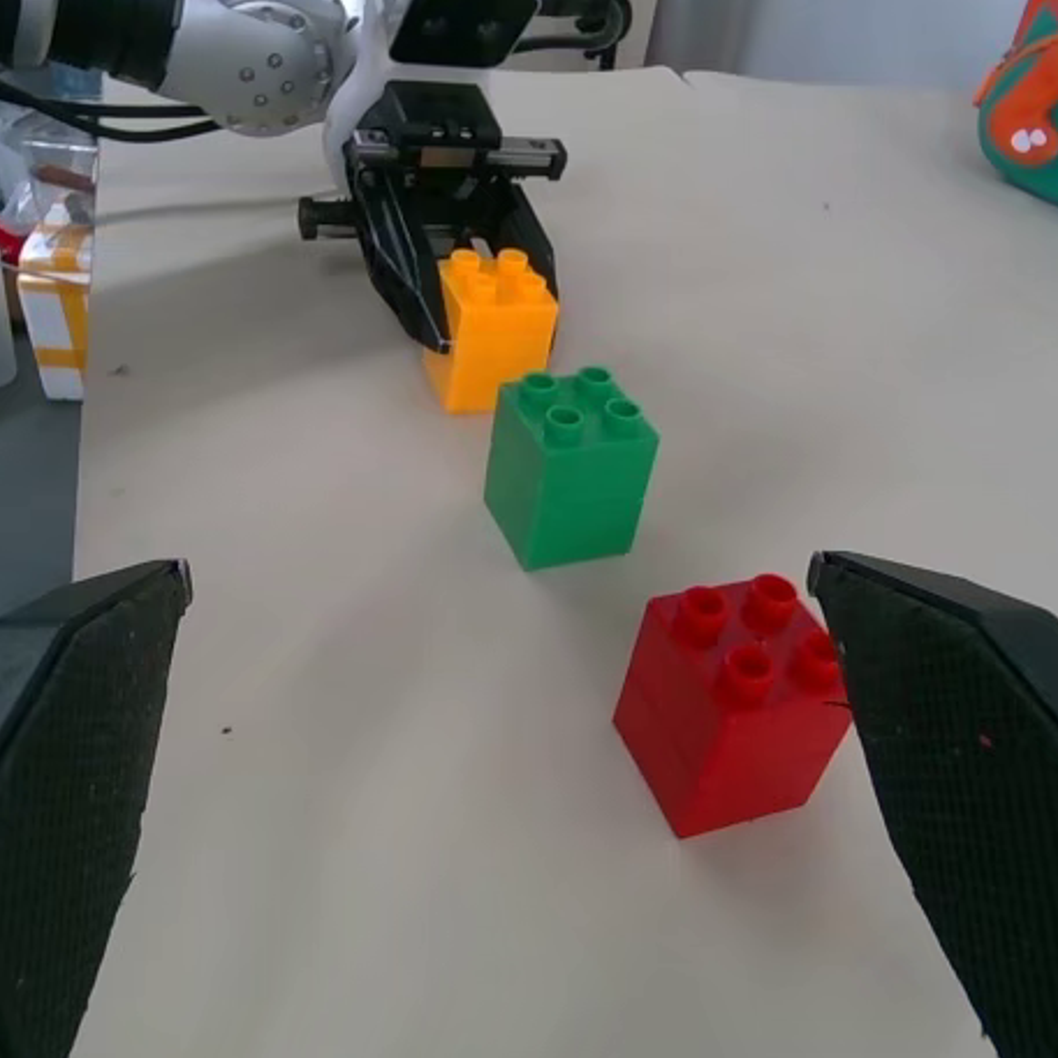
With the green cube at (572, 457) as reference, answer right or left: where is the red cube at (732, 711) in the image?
Right.
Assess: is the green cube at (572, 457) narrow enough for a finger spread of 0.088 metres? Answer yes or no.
Yes.
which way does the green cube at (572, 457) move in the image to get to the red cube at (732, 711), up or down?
Down.
